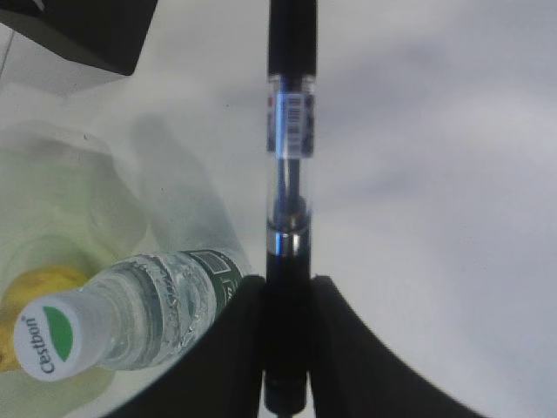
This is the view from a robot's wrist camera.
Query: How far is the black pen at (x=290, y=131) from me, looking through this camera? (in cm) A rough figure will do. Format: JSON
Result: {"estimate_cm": 10}
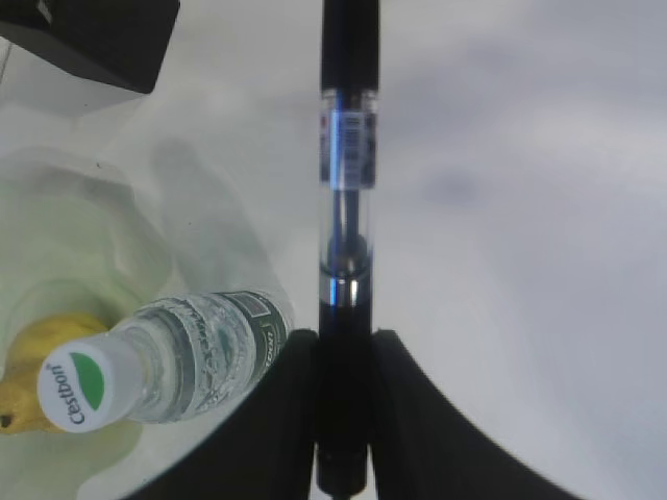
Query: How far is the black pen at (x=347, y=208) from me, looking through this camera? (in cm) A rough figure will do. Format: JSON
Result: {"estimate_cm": 10}
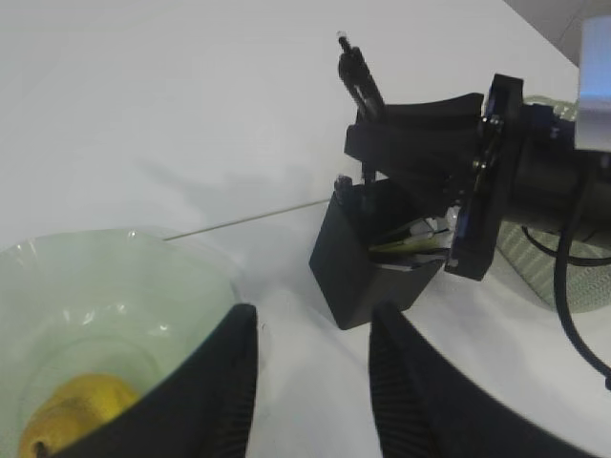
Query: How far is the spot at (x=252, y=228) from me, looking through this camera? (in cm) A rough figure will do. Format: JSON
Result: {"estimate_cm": 46}
